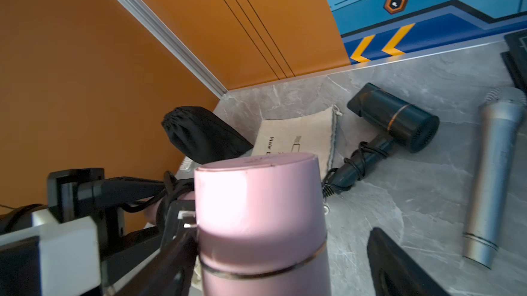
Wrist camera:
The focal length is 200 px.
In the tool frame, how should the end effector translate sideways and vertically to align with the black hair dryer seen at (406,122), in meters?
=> Shift 0.196 meters right and 0.053 meters down.
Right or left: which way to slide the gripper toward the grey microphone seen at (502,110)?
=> Right, no doubt.
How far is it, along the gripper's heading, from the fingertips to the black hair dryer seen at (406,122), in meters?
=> Estimated 0.226 meters.
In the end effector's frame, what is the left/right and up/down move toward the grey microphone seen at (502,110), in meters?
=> Move the gripper 0.303 meters right and 0.020 meters down.
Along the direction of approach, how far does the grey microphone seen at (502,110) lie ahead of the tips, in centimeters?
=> 19.6 centimeters ahead.
